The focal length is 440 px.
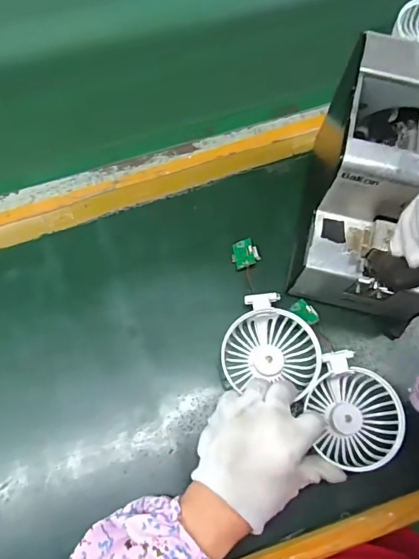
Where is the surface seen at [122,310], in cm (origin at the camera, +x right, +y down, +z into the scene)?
(-8.9, 3.3, 44.3)

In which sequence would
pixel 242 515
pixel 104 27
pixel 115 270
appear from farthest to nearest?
1. pixel 104 27
2. pixel 115 270
3. pixel 242 515

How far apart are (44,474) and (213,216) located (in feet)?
0.982

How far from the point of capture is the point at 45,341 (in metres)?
0.430

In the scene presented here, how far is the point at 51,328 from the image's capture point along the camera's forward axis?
0.435m

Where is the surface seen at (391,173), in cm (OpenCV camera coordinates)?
(13.2, -7.5, 32.9)

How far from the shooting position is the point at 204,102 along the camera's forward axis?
57.4cm

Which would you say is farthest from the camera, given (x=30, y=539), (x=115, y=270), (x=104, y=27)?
(x=104, y=27)

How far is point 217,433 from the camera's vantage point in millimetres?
347

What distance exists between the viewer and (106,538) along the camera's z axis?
0.345m

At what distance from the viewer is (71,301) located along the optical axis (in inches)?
17.52

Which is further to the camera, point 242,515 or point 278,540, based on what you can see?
point 278,540

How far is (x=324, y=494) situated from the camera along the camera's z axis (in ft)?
1.235

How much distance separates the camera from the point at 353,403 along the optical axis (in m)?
0.397

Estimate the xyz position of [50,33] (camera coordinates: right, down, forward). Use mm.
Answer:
(-202, -308, 593)

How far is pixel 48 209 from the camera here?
0.474 m

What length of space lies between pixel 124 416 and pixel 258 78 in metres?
0.417

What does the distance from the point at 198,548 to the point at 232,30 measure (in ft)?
1.801

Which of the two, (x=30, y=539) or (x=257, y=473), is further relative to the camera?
(x=30, y=539)

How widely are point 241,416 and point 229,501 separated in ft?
0.211

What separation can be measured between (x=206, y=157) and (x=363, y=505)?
383 millimetres

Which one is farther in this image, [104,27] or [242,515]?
[104,27]

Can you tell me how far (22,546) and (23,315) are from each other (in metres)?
0.214
